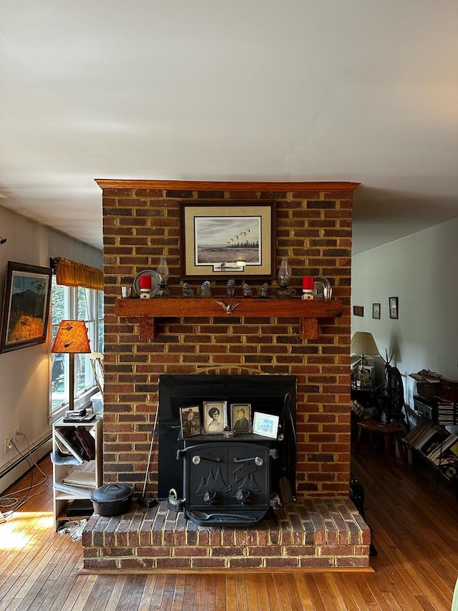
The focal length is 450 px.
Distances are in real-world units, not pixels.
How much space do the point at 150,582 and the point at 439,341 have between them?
10.9 feet

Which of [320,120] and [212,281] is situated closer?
[320,120]

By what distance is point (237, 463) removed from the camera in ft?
9.14

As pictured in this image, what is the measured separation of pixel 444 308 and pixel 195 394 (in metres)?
2.67

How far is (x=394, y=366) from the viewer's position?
549 cm

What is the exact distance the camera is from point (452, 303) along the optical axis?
4.14m

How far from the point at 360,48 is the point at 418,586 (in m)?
2.66

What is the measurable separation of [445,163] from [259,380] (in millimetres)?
1694

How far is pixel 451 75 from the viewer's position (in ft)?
4.92

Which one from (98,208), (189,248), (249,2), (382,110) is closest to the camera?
(249,2)

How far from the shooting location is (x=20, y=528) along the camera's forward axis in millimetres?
3113

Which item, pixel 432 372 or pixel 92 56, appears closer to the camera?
pixel 92 56

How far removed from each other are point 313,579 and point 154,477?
3.80 feet

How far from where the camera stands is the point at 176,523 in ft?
8.90

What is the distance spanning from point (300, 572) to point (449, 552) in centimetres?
100

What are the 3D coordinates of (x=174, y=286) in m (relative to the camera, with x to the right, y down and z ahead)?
(-0.36, -0.12, 2.99)

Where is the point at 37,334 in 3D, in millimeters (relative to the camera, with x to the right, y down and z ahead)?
(-1816, 272, 4281)

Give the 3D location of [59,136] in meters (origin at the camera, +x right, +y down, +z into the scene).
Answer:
(-0.78, -0.78, 2.08)

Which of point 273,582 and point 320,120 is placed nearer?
point 320,120

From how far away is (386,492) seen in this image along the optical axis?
3730mm

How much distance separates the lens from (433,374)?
423cm

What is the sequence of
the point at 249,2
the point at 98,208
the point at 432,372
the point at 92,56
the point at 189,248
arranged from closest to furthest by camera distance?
the point at 249,2
the point at 92,56
the point at 189,248
the point at 98,208
the point at 432,372

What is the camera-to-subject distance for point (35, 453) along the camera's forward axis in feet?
14.0
